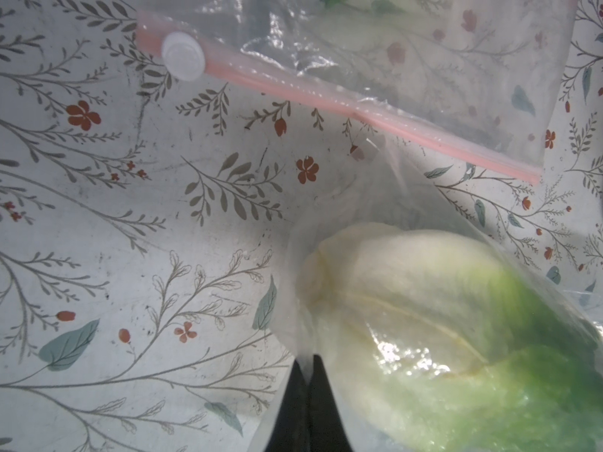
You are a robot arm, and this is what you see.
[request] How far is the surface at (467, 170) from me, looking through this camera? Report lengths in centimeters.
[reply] around 20.8 cm
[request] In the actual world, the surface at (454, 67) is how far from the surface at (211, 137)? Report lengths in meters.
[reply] around 0.192 m
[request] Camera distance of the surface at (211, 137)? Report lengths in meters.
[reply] around 0.156 m
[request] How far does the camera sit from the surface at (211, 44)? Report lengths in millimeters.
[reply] around 103 mm
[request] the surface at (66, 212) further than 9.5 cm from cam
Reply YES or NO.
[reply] YES
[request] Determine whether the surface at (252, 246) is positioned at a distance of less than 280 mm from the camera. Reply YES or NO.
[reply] YES
